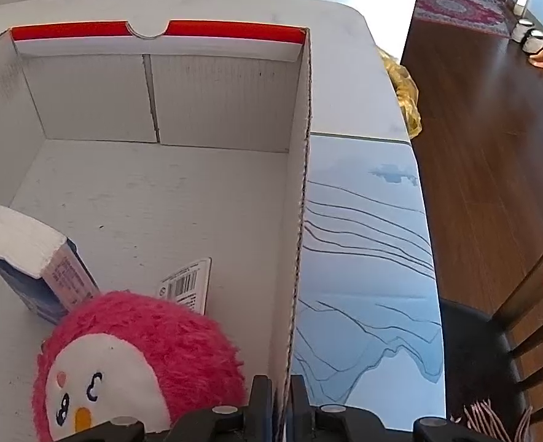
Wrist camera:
In the actual world, the pink plush toy @ <134, 359> is how far from the small blue carton @ <35, 267>? 2.8 inches
Of the pink plush toy @ <134, 359> and the small blue carton @ <35, 267>, which has the smaller depth? the pink plush toy
What's the depth to the point at <80, 265>? 8.2 inches
From where this photo was taken, how far away is the point at <226, 91>? 11.9 inches
Report the depth value at the point at <91, 180>. 12.6 inches
The point at <456, 83> from the point at <150, 67>, distance? 72.0 inches
I want to know how far the point at <91, 180> is from the point at <332, 294>. 7.5 inches
